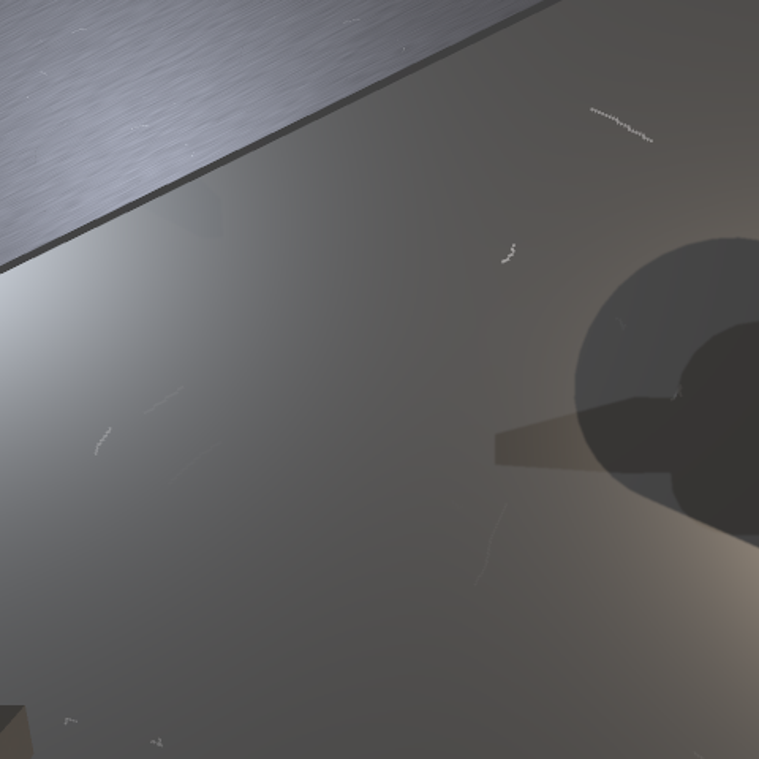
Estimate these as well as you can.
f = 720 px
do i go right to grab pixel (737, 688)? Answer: yes
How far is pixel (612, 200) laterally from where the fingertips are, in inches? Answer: right: 1.9 inches
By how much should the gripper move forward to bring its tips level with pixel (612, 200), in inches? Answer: 3.9 inches
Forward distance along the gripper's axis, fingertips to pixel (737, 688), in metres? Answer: 0.105 metres
